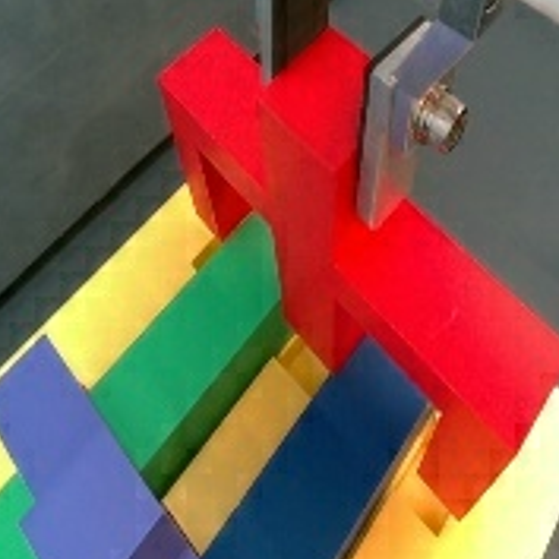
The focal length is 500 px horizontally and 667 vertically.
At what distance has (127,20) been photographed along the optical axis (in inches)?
14.08

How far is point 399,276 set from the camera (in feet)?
0.50

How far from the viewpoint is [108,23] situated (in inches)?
13.83

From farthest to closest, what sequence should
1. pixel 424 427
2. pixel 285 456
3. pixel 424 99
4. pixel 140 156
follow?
pixel 140 156 > pixel 424 427 > pixel 285 456 > pixel 424 99

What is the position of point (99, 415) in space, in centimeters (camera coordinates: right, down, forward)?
(-6.9, 3.9, 19.4)

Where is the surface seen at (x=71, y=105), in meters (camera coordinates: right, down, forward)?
(-0.144, -0.090, 0.344)

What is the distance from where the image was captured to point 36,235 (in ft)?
1.11

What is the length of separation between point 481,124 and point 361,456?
260 mm

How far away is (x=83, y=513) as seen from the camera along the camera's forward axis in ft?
0.48

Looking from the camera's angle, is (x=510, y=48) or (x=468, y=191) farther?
(x=510, y=48)

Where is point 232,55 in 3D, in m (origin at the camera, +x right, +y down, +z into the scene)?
(-0.019, -0.068, 0.197)

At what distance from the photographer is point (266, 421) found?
23.1 cm

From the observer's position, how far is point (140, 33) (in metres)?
0.36

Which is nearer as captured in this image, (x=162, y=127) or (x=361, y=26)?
(x=162, y=127)

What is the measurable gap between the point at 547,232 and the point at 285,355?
0.653ft

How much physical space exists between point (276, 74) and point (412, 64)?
4.5cm

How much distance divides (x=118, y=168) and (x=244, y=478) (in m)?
0.21

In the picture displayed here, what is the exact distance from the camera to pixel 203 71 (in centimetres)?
19.4

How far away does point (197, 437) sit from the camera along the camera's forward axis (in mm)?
228

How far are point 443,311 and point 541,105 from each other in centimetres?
30.2

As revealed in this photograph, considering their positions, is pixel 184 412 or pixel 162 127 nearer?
pixel 184 412

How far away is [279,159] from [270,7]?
0.03 m

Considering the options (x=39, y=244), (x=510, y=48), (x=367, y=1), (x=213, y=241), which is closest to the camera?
(x=213, y=241)
